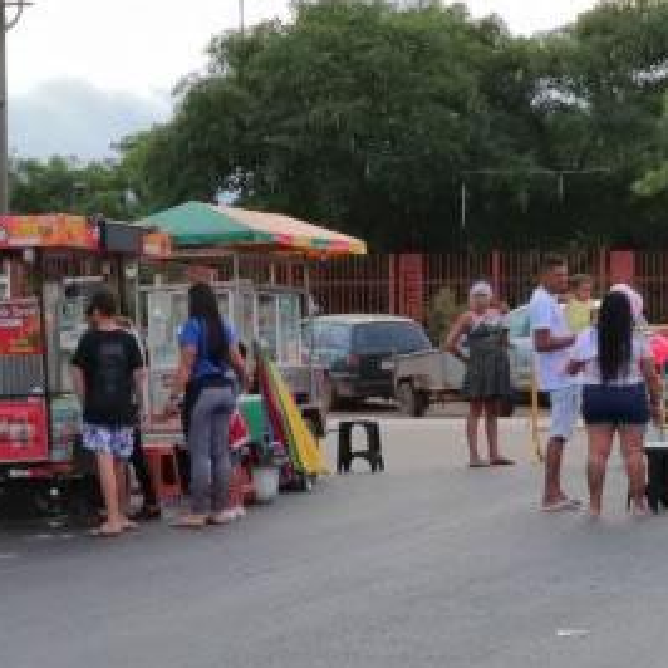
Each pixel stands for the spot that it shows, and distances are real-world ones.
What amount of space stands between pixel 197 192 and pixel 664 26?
11.6 m

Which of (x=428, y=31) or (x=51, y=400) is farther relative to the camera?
(x=428, y=31)

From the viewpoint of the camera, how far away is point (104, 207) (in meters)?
78.3

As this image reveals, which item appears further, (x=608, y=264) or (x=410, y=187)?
(x=410, y=187)

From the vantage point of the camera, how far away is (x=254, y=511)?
19.2 metres

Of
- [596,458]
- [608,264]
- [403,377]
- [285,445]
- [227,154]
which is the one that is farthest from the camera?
[227,154]

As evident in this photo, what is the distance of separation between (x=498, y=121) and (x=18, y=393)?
33.4m

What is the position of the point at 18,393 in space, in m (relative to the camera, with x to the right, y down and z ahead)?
(-2.52, 0.47, 18.63)

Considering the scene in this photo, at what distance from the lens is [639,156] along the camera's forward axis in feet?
166

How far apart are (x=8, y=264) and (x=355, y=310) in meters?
23.4

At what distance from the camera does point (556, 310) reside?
2043 centimetres

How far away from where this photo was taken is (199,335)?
18.0m

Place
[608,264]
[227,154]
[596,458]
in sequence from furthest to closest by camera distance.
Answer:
1. [227,154]
2. [608,264]
3. [596,458]

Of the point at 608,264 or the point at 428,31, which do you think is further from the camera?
the point at 428,31

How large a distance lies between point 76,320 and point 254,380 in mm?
1924

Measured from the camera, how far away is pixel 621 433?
17836 millimetres

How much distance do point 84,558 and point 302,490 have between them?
512 cm

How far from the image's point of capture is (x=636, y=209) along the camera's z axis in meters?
51.7

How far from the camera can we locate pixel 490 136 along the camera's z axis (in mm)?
50176

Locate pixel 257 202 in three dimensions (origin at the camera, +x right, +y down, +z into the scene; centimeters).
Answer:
(-160, -275, 4878)

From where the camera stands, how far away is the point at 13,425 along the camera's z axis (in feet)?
59.9

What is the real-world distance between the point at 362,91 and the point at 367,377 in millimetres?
14624

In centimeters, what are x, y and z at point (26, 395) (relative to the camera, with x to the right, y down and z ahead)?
(-245, 49, 1854)
